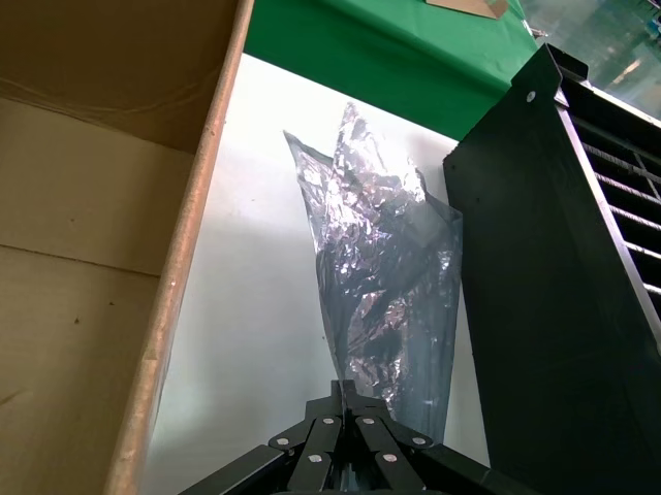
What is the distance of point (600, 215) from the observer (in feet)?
0.914

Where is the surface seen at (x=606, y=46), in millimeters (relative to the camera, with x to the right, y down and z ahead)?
(2937, -2095, 4218)

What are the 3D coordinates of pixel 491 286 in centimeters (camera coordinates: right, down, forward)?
(14.8, 3.7, 36.7)

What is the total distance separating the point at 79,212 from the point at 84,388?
0.121 m

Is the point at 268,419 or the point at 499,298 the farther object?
the point at 499,298

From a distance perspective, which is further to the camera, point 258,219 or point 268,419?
point 258,219

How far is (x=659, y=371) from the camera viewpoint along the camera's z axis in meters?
0.225

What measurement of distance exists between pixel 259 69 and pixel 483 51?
0.556 m

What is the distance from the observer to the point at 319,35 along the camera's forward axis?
70.1cm

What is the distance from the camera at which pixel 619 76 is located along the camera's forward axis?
152.97 inches

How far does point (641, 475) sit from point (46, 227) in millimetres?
389

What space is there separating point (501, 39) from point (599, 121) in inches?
21.99

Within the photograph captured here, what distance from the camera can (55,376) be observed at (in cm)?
23.0

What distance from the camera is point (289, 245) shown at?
345 mm

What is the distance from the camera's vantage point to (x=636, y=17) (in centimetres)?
530.6

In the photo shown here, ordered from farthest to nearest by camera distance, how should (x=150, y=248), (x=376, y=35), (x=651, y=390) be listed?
(x=376, y=35) > (x=150, y=248) > (x=651, y=390)

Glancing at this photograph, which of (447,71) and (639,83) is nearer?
(447,71)

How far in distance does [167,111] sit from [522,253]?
307mm

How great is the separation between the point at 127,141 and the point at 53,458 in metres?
0.227

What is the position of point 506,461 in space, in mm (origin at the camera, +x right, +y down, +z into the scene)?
(136, 165, 306)

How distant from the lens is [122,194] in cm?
30.1

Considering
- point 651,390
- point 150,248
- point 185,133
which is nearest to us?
point 651,390

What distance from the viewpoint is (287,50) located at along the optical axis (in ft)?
2.358
